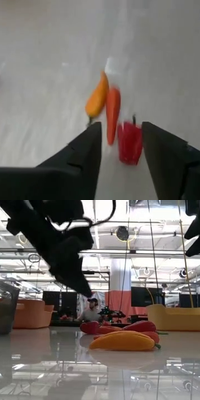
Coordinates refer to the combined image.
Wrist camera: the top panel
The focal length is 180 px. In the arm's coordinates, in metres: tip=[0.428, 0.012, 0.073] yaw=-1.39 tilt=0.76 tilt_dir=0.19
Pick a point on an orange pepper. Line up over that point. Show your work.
Orange pepper: pixel (113, 113)
Where the gripper would land: (117, 148)
Offset right in the image ≈ -0.004 m
Offset up in the image ≈ 0.034 m
Image right, in the arm's axes = (cos(yaw), sin(yaw)) = (cos(-1.39), sin(-1.39)) = (0.180, -0.984)
Image up, in the arm's axes = (-sin(yaw), cos(yaw)) = (0.984, 0.180)
Move = offset right × image right + offset up × image up = -0.004 × (0.180, -0.984) + 0.034 × (0.984, 0.180) = (0.033, 0.010) m
New position = tip + move = (0.428, 0.012) + (0.033, 0.010) = (0.461, 0.022) m
Distance to move = √(0.033² + 0.010²) = 0.034 m
Lined up before moving (within 0.02 m)? 0.034 ≥ 0.02, so no
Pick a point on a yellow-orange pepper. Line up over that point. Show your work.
Yellow-orange pepper: pixel (97, 97)
Where the gripper would land: (117, 148)
Offset right in the image ≈ -0.019 m
Offset up in the image ≈ 0.050 m
Image right, in the arm's axes = (cos(yaw), sin(yaw)) = (cos(-1.39), sin(-1.39)) = (0.180, -0.984)
Image up, in the arm's axes = (-sin(yaw), cos(yaw)) = (0.984, 0.180)
Move = offset right × image right + offset up × image up = -0.019 × (0.180, -0.984) + 0.050 × (0.984, 0.180) = (0.046, 0.028) m
New position = tip + move = (0.428, 0.012) + (0.046, 0.028) = (0.474, 0.040) m
Distance to move = √(0.046² + 0.028²) = 0.054 m
Lined up before moving (within 0.02 m)? 0.054 ≥ 0.02, so no
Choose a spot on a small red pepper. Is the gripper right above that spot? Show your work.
Small red pepper: pixel (129, 142)
Where the gripper would land: (117, 148)
Offset right in the image ≈ 0.011 m
Offset up in the image ≈ 0.003 m
Image right, in the arm's axes = (cos(yaw), sin(yaw)) = (cos(-1.39), sin(-1.39)) = (0.180, -0.984)
Image up, in the arm's axes = (-sin(yaw), cos(yaw)) = (0.984, 0.180)
Move = offset right × image right + offset up × image up = 0.011 × (0.180, -0.984) + 0.003 × (0.984, 0.180) = (0.005, -0.010) m
New position = tip + move = (0.428, 0.012) + (0.005, -0.010) = (0.433, 0.002) m
Distance to move = √(0.005² + (-0.010)²) = 0.011 m
Lined up (within 0.02 m)? 0.011 < 0.02, so yes
